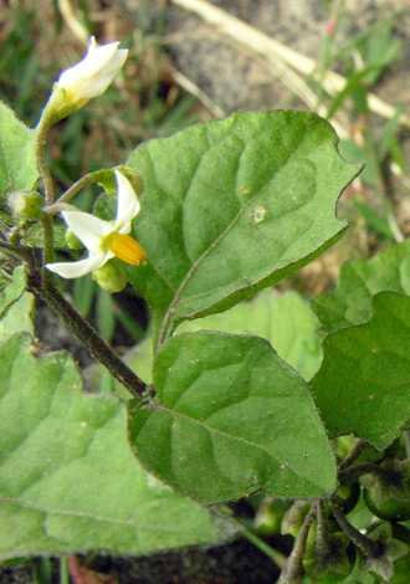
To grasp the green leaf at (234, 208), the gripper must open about 1.8 cm.
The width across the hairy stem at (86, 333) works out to 0.2 cm.
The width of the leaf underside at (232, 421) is 1.5 cm.
